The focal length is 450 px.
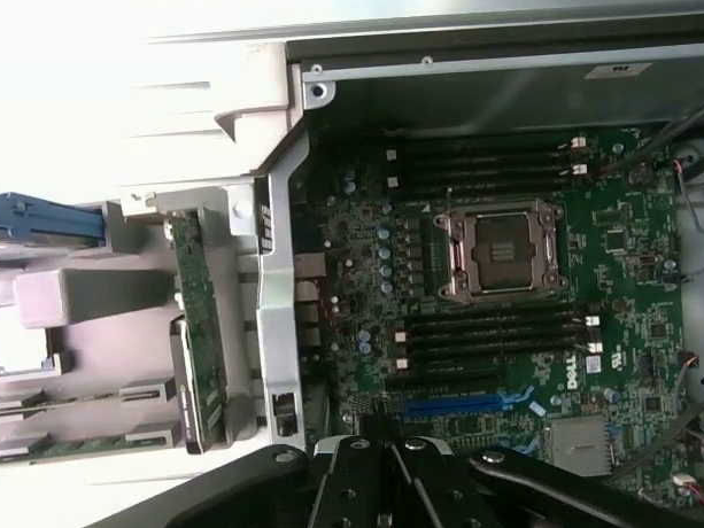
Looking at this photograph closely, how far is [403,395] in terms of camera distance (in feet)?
1.151

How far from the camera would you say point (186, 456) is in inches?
14.23

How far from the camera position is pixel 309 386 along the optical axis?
1.068ft

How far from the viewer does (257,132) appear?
20.5 centimetres

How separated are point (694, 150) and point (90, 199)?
0.483m

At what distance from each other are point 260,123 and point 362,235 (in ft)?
0.522

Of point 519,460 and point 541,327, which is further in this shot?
point 541,327

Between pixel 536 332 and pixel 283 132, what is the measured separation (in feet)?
0.830

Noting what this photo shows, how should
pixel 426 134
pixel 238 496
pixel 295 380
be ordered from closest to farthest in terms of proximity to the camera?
pixel 238 496, pixel 295 380, pixel 426 134

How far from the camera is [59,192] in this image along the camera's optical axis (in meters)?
0.364

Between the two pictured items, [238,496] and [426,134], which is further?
[426,134]

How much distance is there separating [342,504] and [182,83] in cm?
37.0

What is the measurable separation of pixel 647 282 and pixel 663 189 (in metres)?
0.074

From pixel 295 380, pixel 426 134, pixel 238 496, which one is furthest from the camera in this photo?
pixel 426 134

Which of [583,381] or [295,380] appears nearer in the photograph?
[295,380]

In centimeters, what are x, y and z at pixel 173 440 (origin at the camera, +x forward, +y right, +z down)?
(33.7, -13.5, 13.4)

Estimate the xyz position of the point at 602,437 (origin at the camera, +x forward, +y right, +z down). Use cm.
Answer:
(34.6, 19.4, 13.5)

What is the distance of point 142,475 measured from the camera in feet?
1.184

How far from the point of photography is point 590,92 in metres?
0.278

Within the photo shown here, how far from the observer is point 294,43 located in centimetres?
20.1

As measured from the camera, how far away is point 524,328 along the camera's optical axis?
350 millimetres

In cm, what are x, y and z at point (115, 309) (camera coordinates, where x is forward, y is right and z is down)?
(27.9, -14.7, 2.8)

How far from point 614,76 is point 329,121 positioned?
0.170 m
